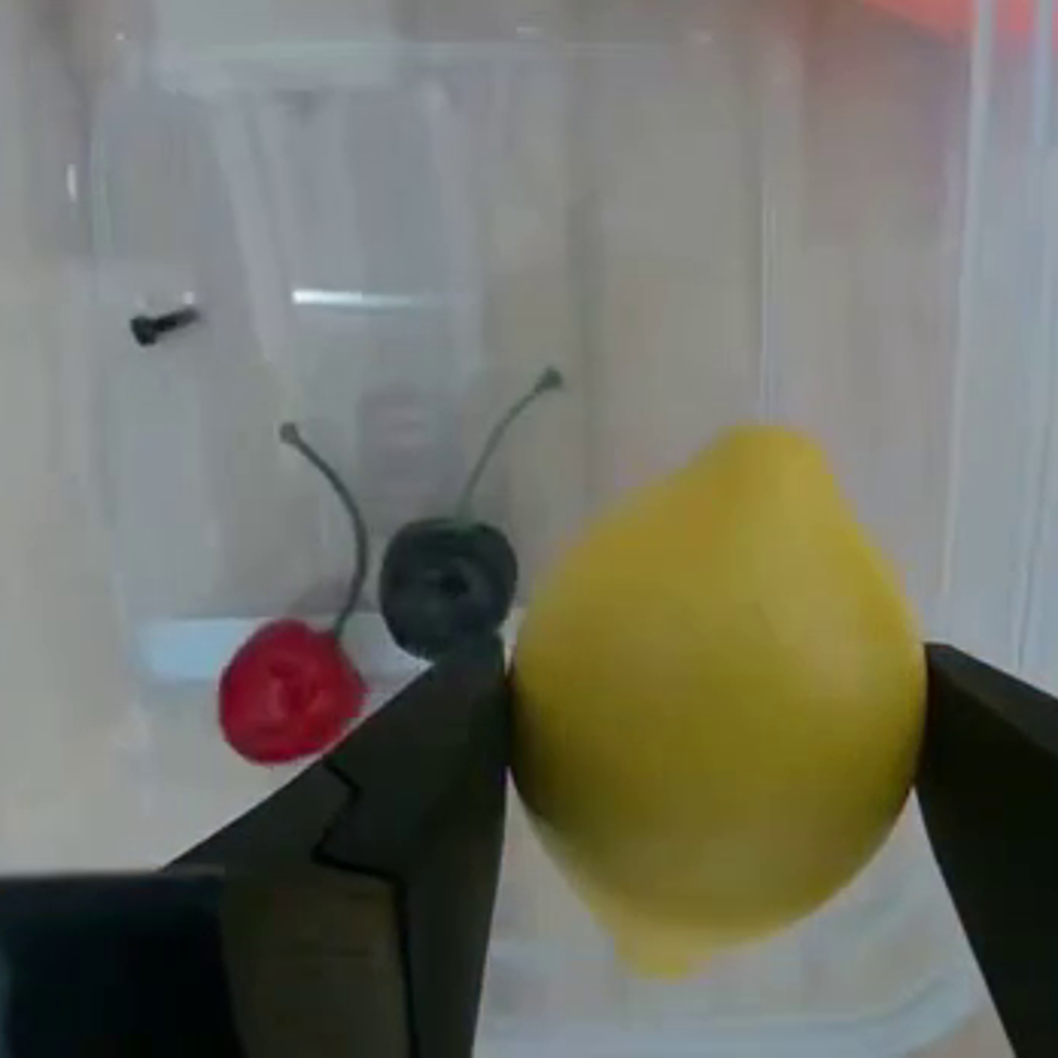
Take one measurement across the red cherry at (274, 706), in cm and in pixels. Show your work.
Actual size ~ 2.6 cm
Endpoints: (234, 747), (339, 642)
Apparent size = sqrt((339 - 234)**2 + (747 - 642)**2) = 148 px
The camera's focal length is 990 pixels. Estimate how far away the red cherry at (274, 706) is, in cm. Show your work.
Distance from the camera = focal length * actual size / apparent size = 990 * 2.6 / 148 = 17.4 cm
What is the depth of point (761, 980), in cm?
20.7
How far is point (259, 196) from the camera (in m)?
0.177
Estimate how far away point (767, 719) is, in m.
0.089
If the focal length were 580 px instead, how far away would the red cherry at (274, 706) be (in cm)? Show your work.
Distance from the camera = focal length * actual size / apparent size = 580 * 2.6 / 148 = 10.2 cm
